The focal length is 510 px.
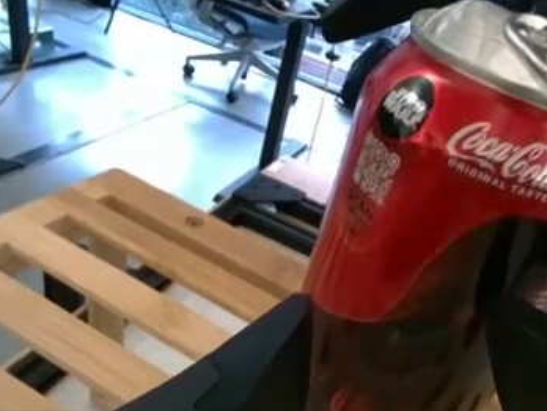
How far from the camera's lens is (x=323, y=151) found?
255.6 centimetres

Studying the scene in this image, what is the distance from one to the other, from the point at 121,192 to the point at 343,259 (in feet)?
0.558

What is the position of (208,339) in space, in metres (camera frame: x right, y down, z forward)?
(-0.023, 0.048, 0.186)

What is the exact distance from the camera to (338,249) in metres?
0.104

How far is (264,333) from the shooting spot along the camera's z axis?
83 millimetres

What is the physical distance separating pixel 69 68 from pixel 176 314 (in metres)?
2.873

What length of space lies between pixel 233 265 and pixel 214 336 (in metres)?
0.044

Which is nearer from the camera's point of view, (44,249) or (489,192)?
(489,192)

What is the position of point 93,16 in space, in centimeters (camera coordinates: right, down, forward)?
(-112.2, -119.8, 348.1)

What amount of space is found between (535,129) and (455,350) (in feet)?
0.155

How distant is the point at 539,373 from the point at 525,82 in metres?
0.048

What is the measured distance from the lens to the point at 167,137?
2.424 meters

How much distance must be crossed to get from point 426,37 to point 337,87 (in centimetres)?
322.8

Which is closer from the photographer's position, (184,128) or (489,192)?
(489,192)

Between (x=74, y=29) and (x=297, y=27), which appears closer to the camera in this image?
(x=297, y=27)

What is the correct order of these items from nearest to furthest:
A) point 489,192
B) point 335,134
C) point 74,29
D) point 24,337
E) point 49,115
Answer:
point 489,192 < point 24,337 < point 49,115 < point 335,134 < point 74,29

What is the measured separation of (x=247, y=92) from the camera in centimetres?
305.0

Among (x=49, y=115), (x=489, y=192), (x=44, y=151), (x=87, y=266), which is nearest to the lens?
(x=489, y=192)

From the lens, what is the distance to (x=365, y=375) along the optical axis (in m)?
0.107

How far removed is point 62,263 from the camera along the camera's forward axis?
20.5cm

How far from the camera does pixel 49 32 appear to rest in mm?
2988

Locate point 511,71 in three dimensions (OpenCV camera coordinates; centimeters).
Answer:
(4.0, -2.2, 8.1)

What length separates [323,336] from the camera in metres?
0.111
